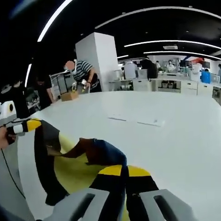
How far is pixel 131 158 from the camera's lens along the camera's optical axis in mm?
259

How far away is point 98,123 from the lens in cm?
50.8

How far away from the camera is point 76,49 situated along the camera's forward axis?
306.4 cm

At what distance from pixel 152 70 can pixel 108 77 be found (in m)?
1.51

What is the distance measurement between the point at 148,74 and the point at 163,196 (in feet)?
7.89

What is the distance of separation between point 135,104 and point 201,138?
0.48 metres

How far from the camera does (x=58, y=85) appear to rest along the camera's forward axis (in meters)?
5.26

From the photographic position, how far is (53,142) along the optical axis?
0.621ft

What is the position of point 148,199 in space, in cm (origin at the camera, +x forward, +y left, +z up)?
(3.9, -2.3, -5.7)

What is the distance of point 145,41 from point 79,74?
4.80m

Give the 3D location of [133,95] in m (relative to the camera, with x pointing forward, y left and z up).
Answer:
(0.890, -0.210, 0.146)

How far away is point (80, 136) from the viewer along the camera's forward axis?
0.42 metres

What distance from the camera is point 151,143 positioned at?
0.29m

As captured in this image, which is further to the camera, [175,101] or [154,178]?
[175,101]

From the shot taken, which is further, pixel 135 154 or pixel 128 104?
pixel 128 104

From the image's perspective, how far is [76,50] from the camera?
3.11 meters

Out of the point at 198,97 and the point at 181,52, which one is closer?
the point at 198,97
